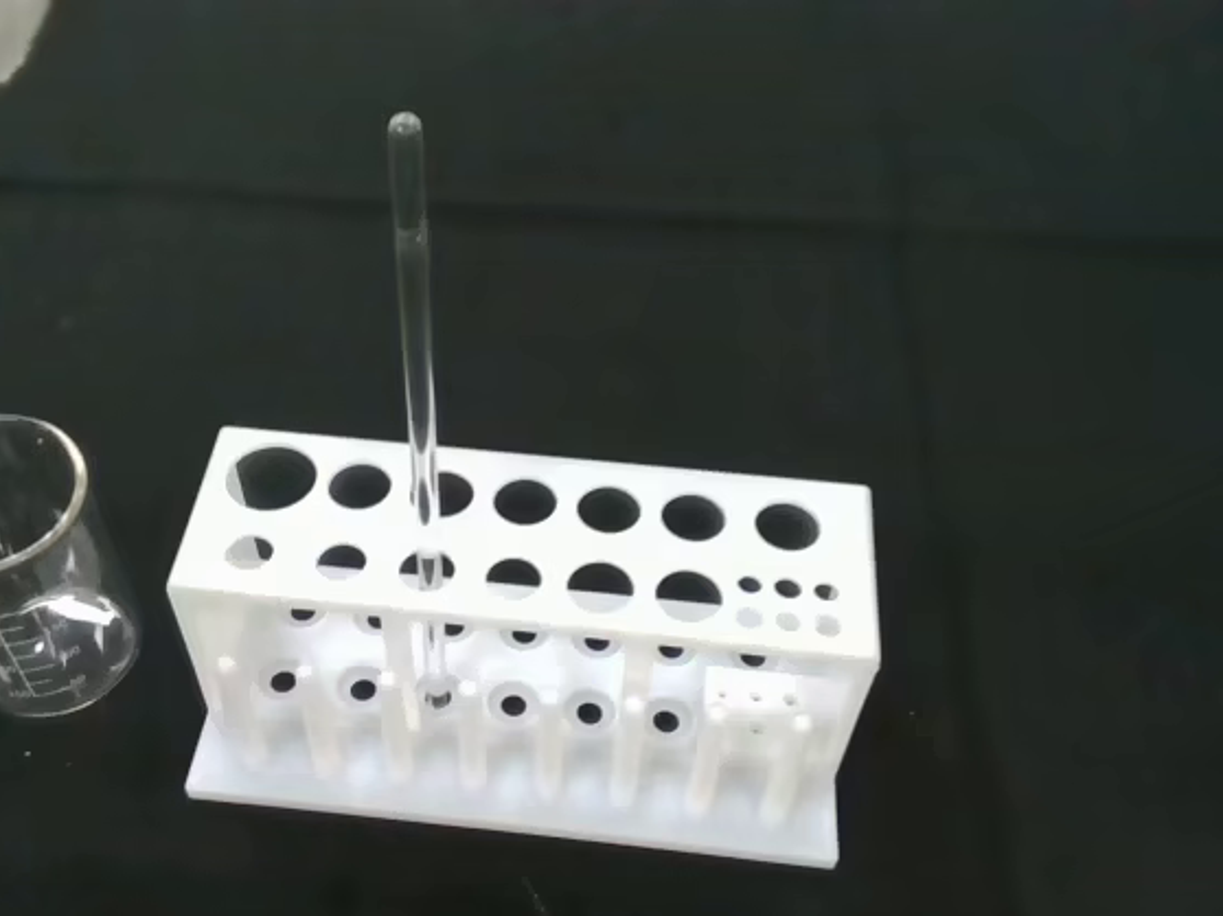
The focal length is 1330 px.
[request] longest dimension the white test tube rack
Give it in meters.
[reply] It comes to about 0.226 m.
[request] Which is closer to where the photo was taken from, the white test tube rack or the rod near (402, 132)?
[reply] The rod is the nearer one.
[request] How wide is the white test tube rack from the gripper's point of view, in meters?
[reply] About 0.132 m across.
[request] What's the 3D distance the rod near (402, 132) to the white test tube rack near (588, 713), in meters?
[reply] Around 0.238 m, point to point.
